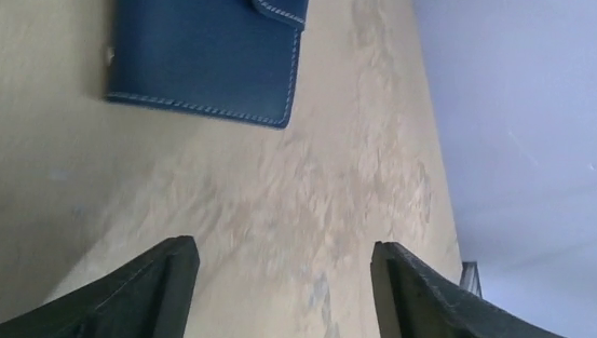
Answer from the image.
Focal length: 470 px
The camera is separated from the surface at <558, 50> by 52 cm.
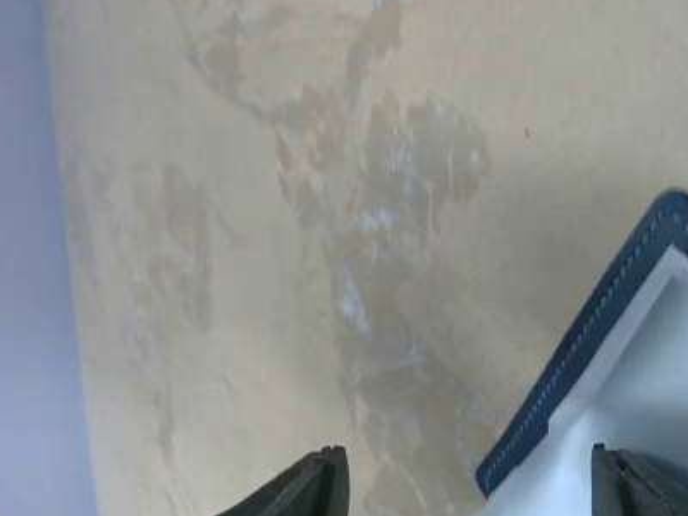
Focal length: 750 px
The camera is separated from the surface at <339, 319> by 26 cm.
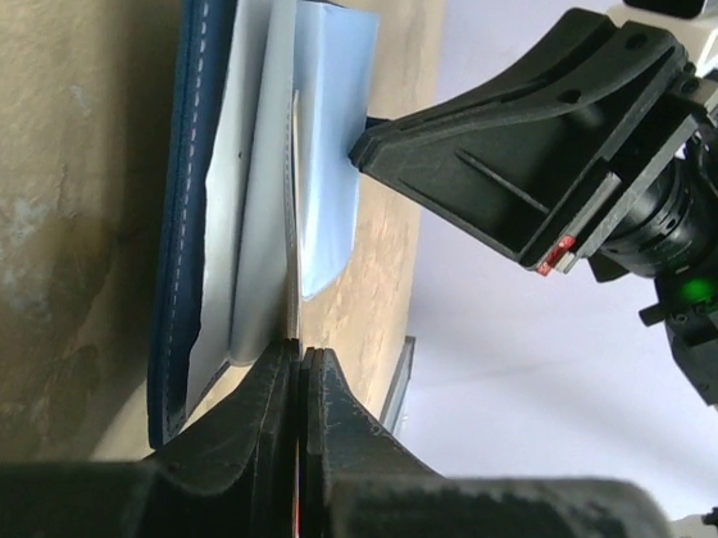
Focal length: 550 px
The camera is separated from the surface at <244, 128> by 14 cm.
